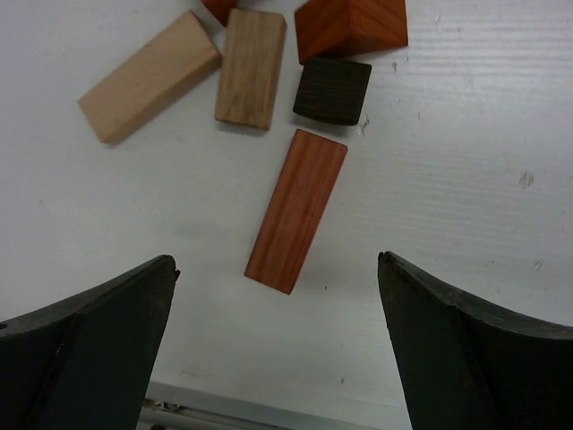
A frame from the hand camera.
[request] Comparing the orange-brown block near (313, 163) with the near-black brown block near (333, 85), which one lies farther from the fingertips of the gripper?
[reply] the near-black brown block
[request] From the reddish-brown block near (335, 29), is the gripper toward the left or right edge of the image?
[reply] left
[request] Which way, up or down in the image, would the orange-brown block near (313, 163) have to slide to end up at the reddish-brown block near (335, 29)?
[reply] up
